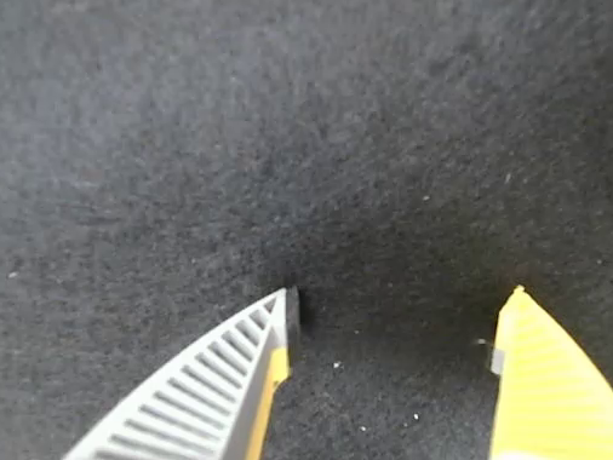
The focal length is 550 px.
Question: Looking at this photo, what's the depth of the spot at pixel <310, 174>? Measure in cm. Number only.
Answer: 8.3

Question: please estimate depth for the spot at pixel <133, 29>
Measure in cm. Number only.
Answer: 7.5

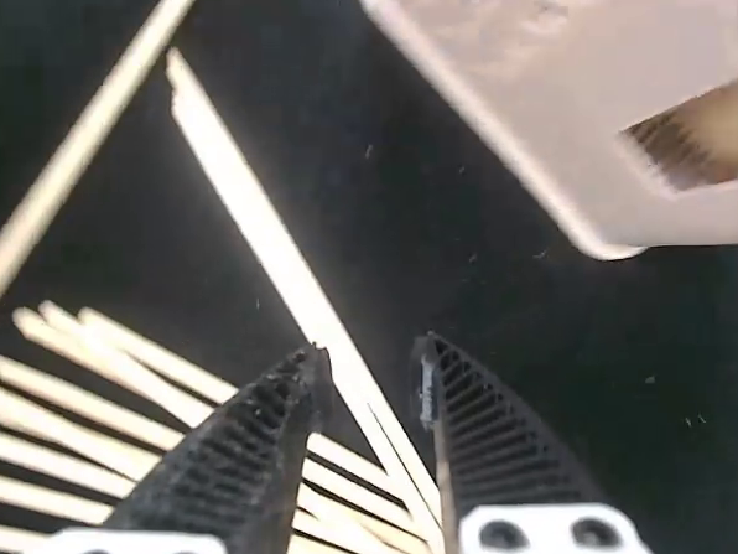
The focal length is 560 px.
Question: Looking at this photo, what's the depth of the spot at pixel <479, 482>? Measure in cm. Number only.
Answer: 8.7

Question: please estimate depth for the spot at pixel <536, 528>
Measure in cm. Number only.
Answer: 7.6

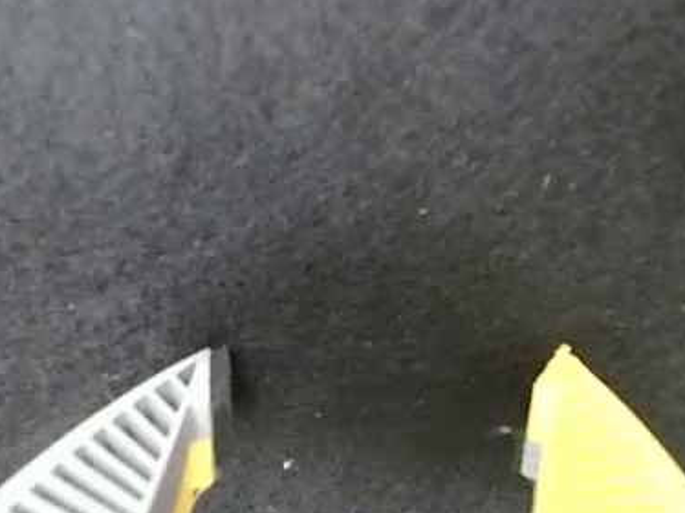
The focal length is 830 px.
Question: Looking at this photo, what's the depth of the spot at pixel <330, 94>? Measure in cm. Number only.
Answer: 7.8

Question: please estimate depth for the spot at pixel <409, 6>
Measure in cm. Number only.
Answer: 7.5

